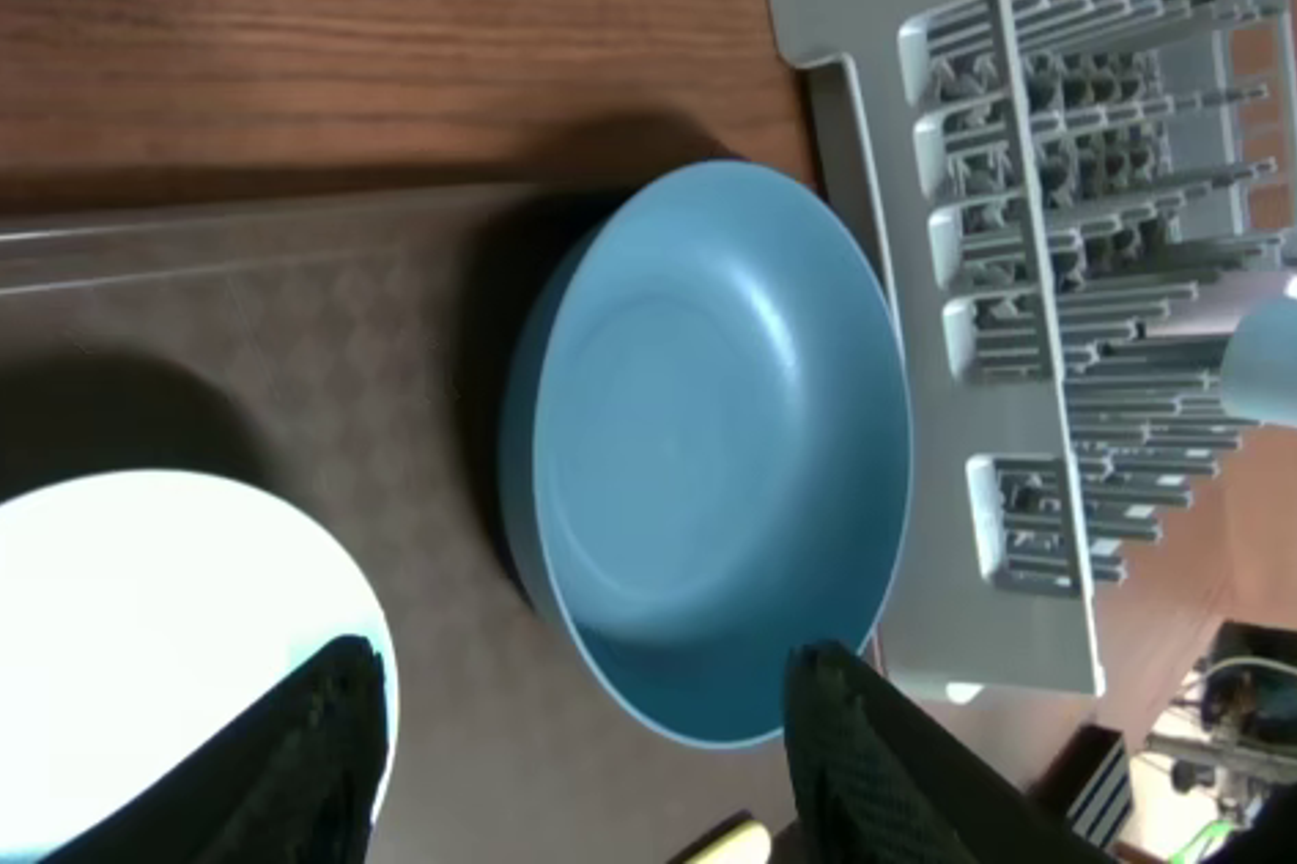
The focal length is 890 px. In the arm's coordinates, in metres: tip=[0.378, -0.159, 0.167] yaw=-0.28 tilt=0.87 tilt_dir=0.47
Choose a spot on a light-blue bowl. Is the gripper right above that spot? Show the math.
Light-blue bowl: at (706, 407)
Where the gripper would land: (138, 551)
Gap right in the image ≈ 0.216 m
Gap up in the image ≈ 0.045 m
Image right, in the arm's axes = (cos(yaw), sin(yaw)) = (cos(-0.28), sin(-0.28)) = (0.961, -0.276)
Image up, in the arm's axes = (-sin(yaw), cos(yaw)) = (0.276, 0.961)
Move = gap right * image right + gap up * image up = 0.216 * (0.961, -0.276) + 0.045 * (0.276, 0.961) = (0.220, -0.016) m
Target = tip + move = (0.378, -0.159) + (0.220, -0.016) = (0.598, -0.175) m
Distance to move = sqrt(0.220^2 + (-0.016)^2) = 0.221 m
Lined up (within 0.02 m)? 0.221 >= 0.02, so no
